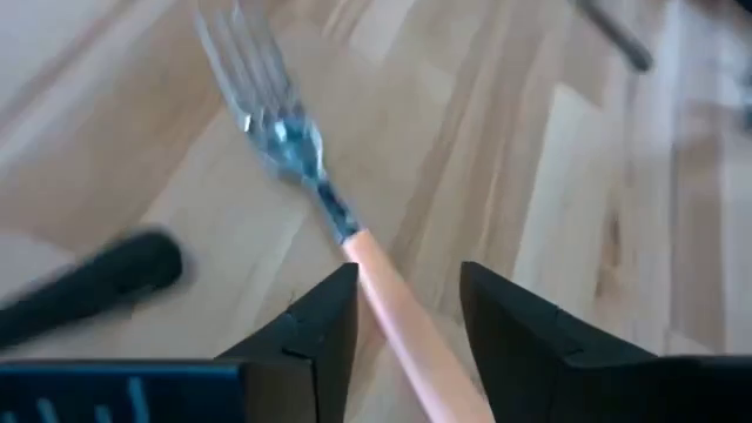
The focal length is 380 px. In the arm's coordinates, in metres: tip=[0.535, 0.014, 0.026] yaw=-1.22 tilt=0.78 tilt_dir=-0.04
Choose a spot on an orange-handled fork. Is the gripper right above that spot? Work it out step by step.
Orange-handled fork: pixel (388, 293)
Where the gripper would land: (385, 292)
Error right in the image: about 0.001 m
Error up in the image: about 0.000 m
Image right, in the arm's axes = (cos(yaw), sin(yaw)) = (cos(-1.22), sin(-1.22)) = (0.344, -0.939)
Image up, in the arm's axes = (-sin(yaw), cos(yaw)) = (0.939, 0.344)
Move = error right * image right + error up * image up = 0.001 * (0.344, -0.939) + 0.000 * (0.939, 0.344) = (0.000, -0.001) m
Target = tip + move = (0.535, 0.014) + (0.000, -0.001) = (0.535, 0.013) m
Distance to move = sqrt(0.000^2 + (-0.001)^2) = 0.001 m
Lined up (within 0.02 m)? 0.001 < 0.02, so yes
